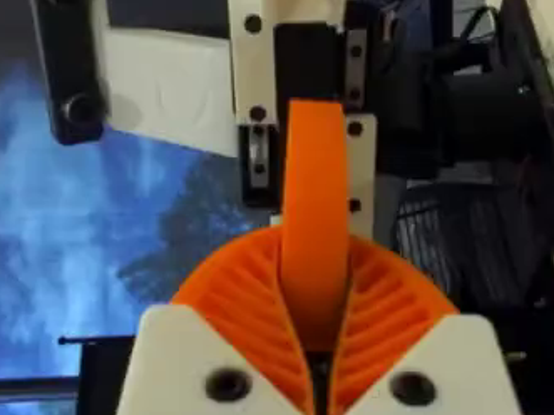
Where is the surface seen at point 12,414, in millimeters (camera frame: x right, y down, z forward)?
(-947, 743, 2224)

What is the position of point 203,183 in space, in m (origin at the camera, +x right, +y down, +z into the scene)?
(-0.297, -0.098, 2.505)

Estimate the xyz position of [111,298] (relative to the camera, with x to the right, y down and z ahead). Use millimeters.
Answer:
(-624, 346, 2336)

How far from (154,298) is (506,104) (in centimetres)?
207.5

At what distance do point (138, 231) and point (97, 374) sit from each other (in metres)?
0.796

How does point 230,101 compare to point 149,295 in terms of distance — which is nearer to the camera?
point 230,101

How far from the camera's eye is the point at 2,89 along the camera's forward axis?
8.624 feet

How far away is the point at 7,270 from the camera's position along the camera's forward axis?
2.372 meters

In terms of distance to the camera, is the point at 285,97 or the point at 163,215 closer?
the point at 285,97

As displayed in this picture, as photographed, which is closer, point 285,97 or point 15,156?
point 285,97

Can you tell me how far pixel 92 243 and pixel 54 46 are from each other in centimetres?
216.7

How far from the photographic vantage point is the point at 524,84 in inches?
16.16

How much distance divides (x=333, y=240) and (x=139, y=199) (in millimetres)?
2390

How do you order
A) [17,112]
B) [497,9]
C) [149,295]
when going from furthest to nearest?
[17,112] > [149,295] > [497,9]

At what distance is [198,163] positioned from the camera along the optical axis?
8.332 feet

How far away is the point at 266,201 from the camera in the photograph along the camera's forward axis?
0.318 metres

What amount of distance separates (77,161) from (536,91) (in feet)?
7.673

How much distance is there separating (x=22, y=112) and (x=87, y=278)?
0.776 metres

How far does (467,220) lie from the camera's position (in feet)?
5.300

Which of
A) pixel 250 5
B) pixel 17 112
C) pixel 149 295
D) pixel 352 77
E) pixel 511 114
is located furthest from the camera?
pixel 17 112

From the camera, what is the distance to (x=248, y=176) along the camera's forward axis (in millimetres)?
312

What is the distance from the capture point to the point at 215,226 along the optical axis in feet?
8.010

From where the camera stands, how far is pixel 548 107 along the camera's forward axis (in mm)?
390
